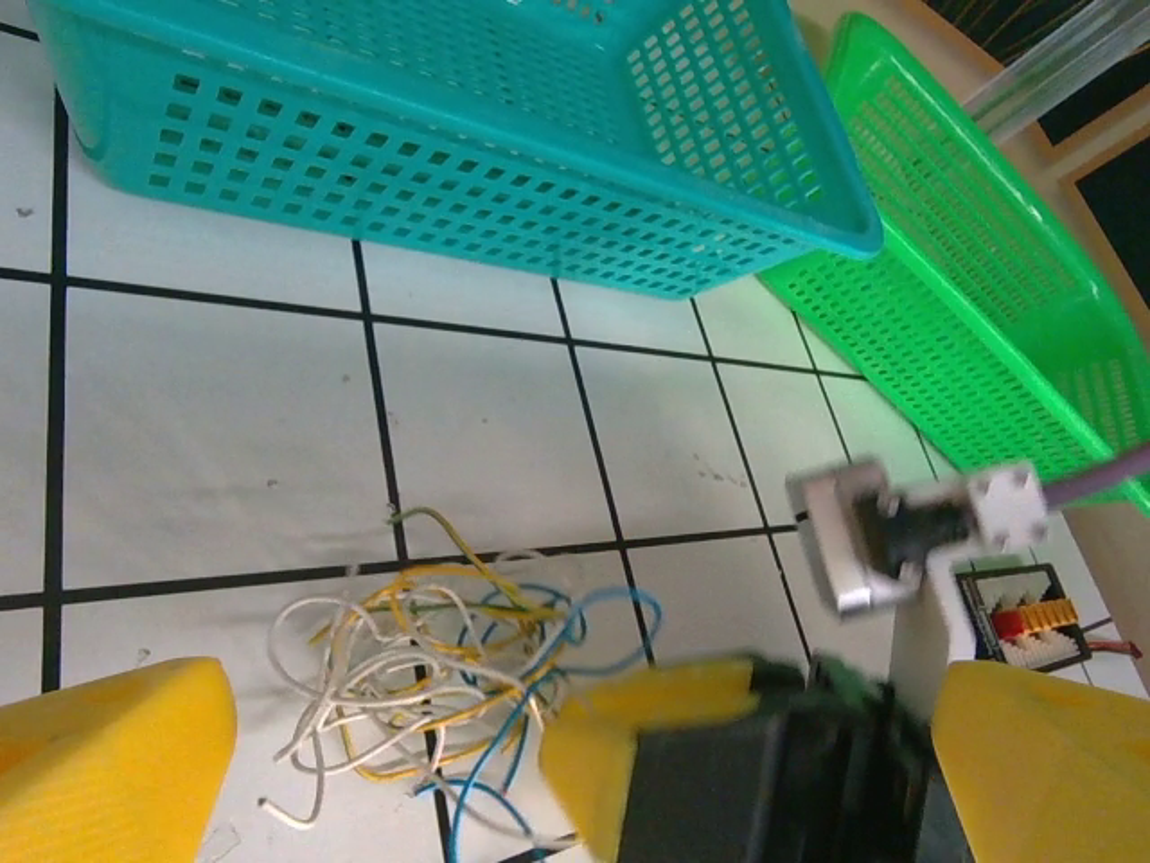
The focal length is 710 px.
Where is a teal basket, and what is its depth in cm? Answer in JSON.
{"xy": [701, 106], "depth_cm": 40.9}
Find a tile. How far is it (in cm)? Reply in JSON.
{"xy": [225, 457], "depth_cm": 22.7}
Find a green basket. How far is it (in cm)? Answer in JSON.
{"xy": [983, 324], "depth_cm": 38.9}
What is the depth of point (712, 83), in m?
0.406
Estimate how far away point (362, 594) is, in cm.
23.5
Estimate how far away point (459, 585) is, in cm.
25.6
